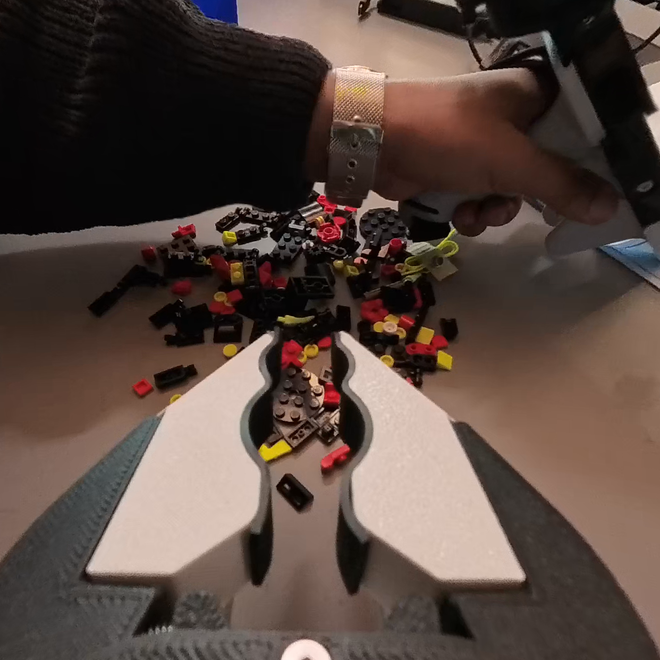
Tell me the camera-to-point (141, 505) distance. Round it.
3 in
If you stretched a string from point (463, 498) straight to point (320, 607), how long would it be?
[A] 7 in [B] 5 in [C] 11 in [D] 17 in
B
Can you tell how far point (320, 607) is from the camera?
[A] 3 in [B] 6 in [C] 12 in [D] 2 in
B
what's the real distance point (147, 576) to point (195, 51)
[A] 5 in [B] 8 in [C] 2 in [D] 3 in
B
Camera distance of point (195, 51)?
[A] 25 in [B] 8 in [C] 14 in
B
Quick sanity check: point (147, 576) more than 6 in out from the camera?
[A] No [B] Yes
A
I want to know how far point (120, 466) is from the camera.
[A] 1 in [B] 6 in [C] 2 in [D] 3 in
D
